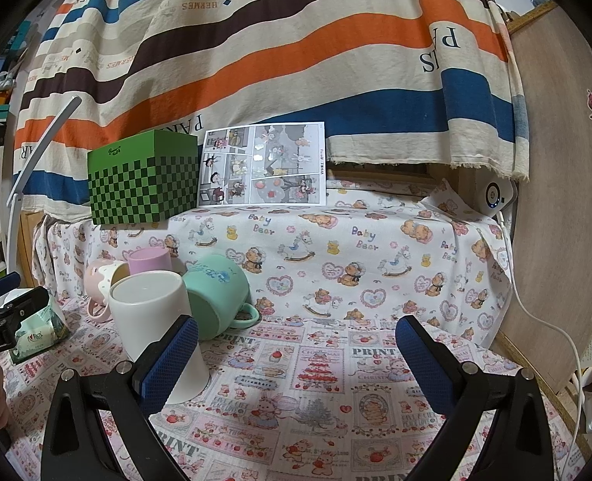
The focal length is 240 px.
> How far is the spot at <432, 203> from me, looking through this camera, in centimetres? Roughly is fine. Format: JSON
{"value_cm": 35}
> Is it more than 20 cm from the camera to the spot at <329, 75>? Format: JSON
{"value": true}
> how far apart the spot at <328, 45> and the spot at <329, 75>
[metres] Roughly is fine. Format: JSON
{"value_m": 0.06}
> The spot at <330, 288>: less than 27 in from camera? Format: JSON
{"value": true}
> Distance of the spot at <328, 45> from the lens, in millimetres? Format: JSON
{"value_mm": 287}
